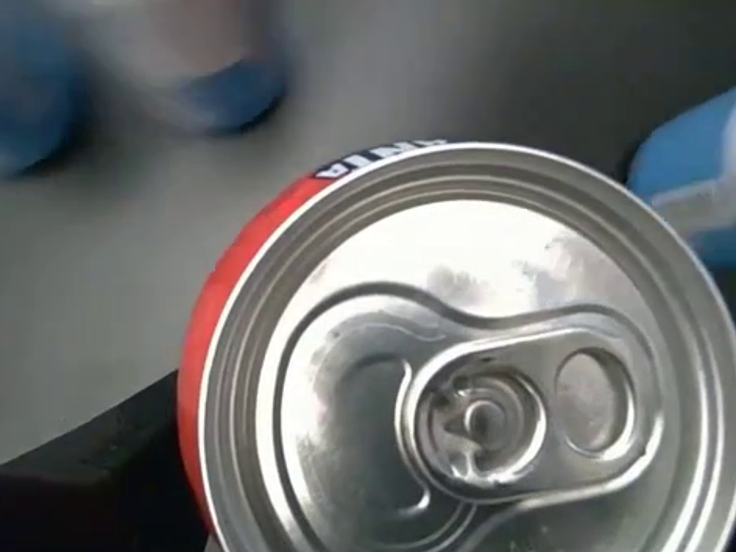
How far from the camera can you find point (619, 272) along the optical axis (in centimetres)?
5.8

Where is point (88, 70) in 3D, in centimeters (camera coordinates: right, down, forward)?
(-11.7, -8.6, 20.6)

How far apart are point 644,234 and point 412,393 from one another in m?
0.030

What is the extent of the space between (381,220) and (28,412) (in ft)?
0.689

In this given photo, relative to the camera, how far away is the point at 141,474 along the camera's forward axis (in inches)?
2.50

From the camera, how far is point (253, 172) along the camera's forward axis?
0.691ft

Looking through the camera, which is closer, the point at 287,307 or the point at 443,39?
the point at 287,307

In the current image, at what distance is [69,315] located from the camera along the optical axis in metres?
0.203

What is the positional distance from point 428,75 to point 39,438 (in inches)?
8.78

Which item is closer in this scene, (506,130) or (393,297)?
(393,297)

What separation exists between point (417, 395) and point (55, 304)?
7.88 inches

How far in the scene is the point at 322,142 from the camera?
0.213m

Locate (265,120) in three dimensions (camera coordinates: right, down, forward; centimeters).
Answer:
(-4.3, -6.5, 21.1)

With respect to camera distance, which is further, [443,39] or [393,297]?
[443,39]

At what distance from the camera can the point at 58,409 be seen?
7.93 inches

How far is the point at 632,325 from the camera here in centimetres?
5.7

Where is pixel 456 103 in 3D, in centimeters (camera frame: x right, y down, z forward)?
(3.7, -7.4, 21.9)

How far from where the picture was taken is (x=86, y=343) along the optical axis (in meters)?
0.203

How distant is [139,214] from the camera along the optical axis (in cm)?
20.6

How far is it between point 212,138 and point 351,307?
17.6 cm

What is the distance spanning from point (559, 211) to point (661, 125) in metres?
0.205
